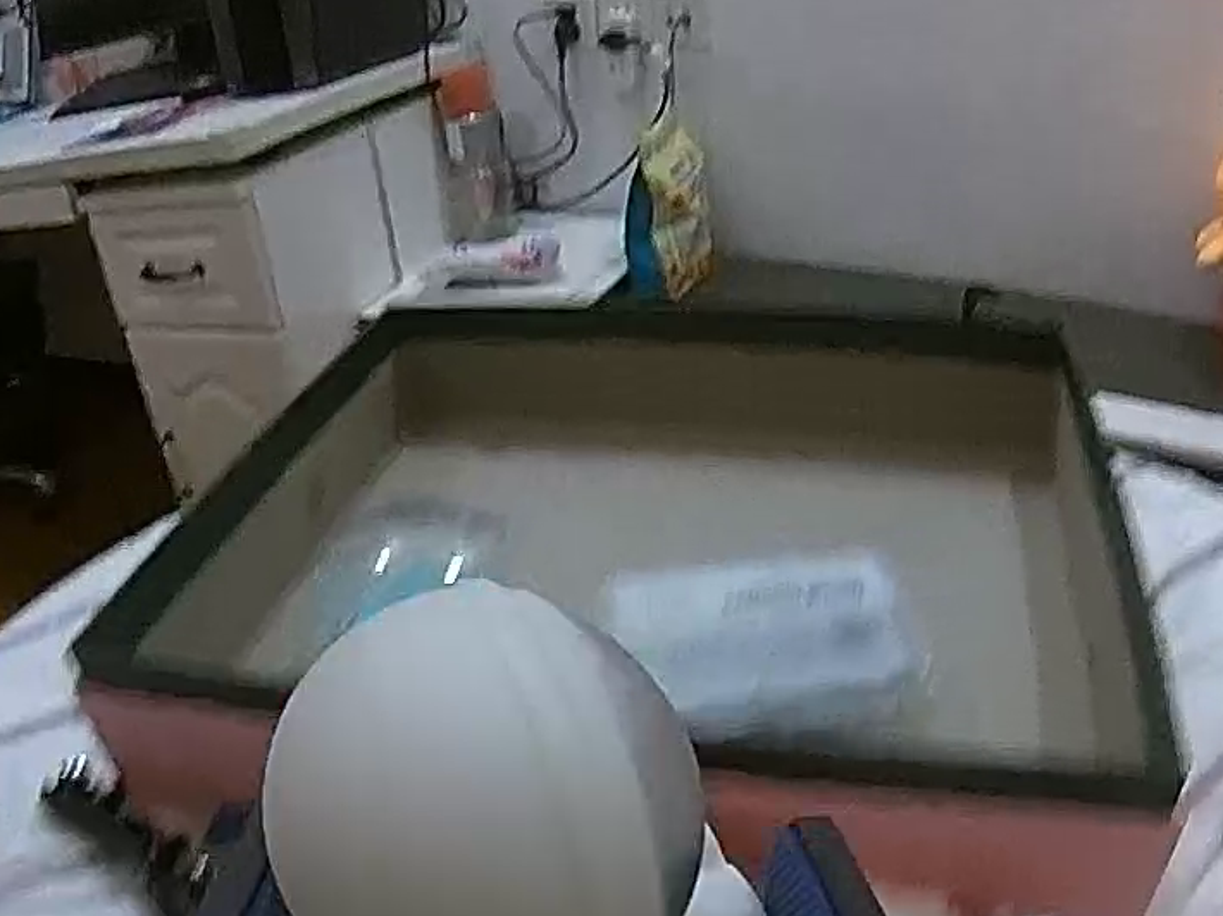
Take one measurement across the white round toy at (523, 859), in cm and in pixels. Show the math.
Physical span: about 3.9 cm
Edge pixels: (289, 906), (704, 824)
Span in the image = sqrt((704 - 289)^2 + (906 - 824)^2) = 423 px
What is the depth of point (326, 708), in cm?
9.6
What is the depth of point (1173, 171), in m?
1.101
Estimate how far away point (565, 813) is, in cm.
8.6
